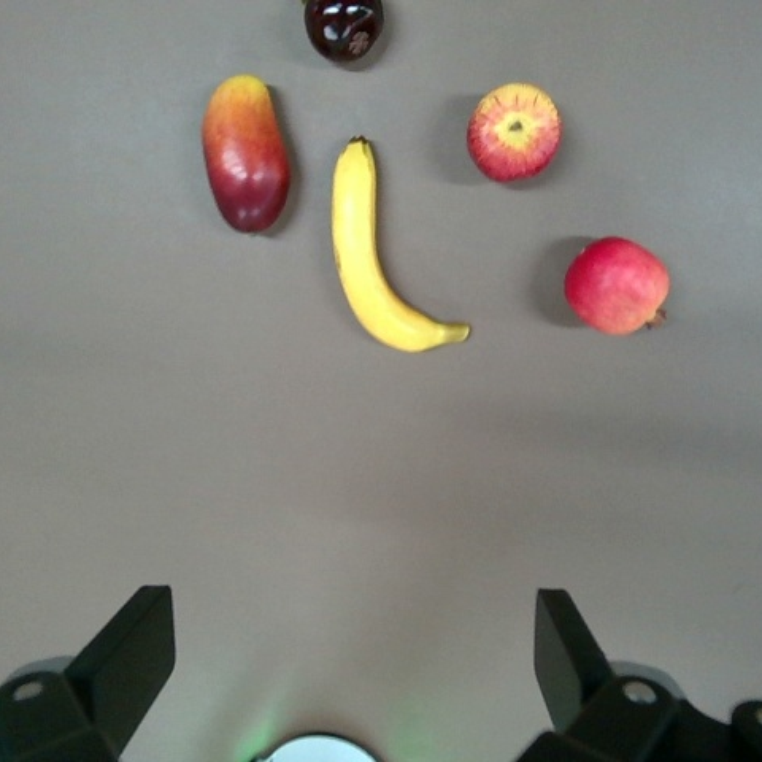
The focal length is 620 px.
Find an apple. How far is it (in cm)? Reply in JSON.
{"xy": [511, 135], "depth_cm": 45.3}
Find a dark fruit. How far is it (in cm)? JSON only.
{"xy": [343, 27], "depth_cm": 45.9}
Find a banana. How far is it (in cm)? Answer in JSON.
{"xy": [396, 324], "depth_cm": 53.0}
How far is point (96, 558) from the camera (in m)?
0.657
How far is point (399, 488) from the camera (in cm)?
60.8
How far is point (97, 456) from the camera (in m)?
0.624
